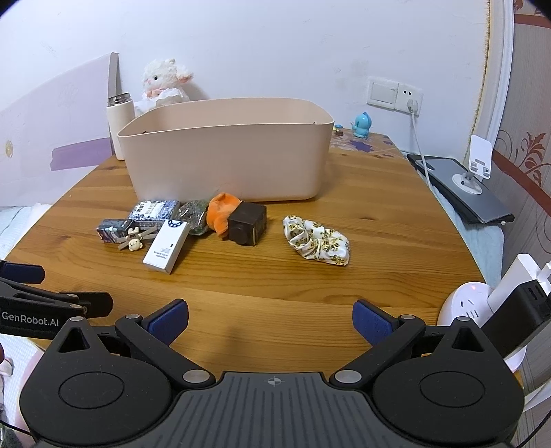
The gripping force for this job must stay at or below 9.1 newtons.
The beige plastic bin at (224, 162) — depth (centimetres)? 30.4
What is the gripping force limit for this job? The gripping force limit is 9.1 newtons.
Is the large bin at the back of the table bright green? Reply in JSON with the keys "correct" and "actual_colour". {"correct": false, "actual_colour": "beige"}
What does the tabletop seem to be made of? The tabletop seems to be made of wood or a wood-look laminate.
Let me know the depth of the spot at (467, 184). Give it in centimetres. 53.9
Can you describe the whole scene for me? A table has a large open bin towards the back and a scatter of small items in front of it, some of them crumpled. Black gripper parts show at the bottom of the view, and there is a pale wall behind the table.
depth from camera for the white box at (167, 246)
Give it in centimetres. 26.1
